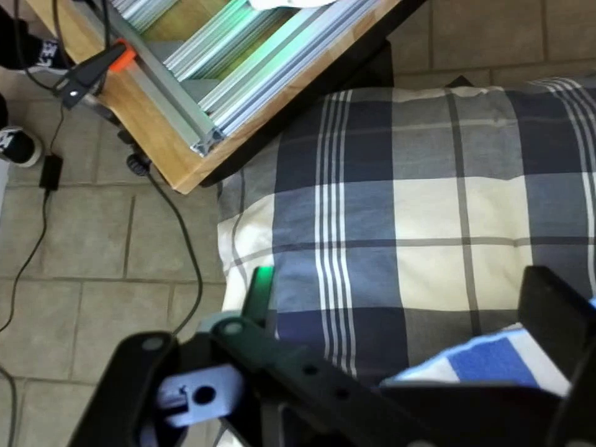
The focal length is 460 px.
what is distance of the towel at pixel (491, 362) to the camera
[A] 63.0 in
[B] 34.7 in
[C] 19.1 in
C

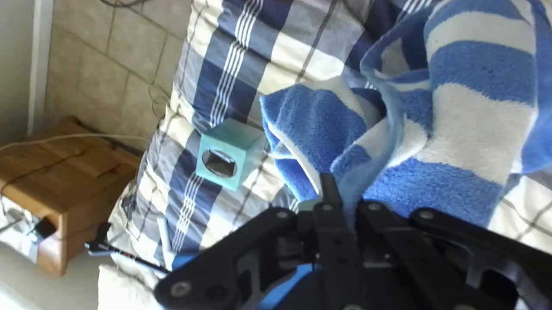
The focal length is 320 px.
what is distance of the towel at pixel (465, 129) to the camera
[A] 3.3 in
[B] 6.1 in
B

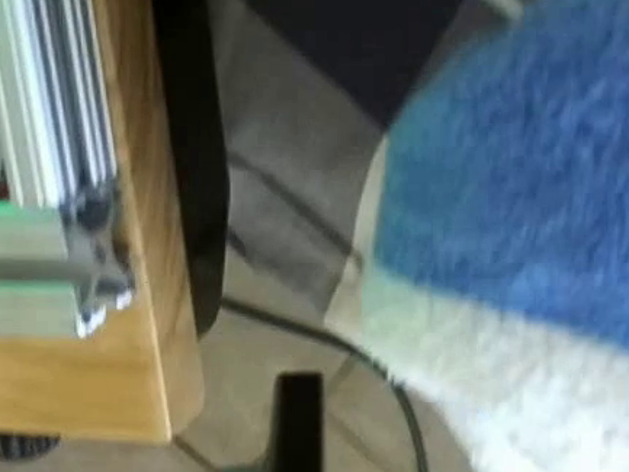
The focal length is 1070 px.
what is distance of the floor at pixel (244, 405) to the camera
[A] 107.3 in
[B] 22.7 in
[C] 49.3 in
C

